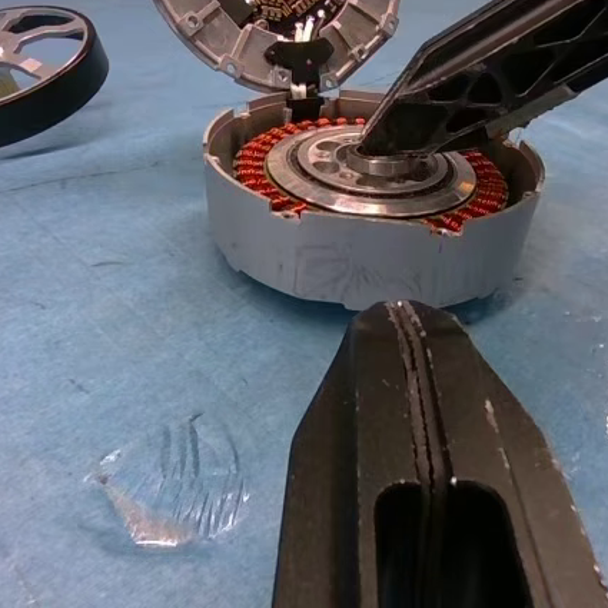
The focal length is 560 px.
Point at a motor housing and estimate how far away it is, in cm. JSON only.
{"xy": [324, 242], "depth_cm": 13.0}
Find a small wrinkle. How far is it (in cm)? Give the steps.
Location: (165, 479)
Opposite edges: (118, 516), (237, 457)
Size in pixels = √((237 - 118)² + (516 - 457)²) = 133 px
Physical size ≈ 2.3 cm
Depth = focal length · physical size / size in pixels = 560 · 2.3 / 133 = 9.7 cm
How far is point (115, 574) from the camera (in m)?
0.090
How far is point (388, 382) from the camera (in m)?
0.072
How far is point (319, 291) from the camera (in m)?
0.138
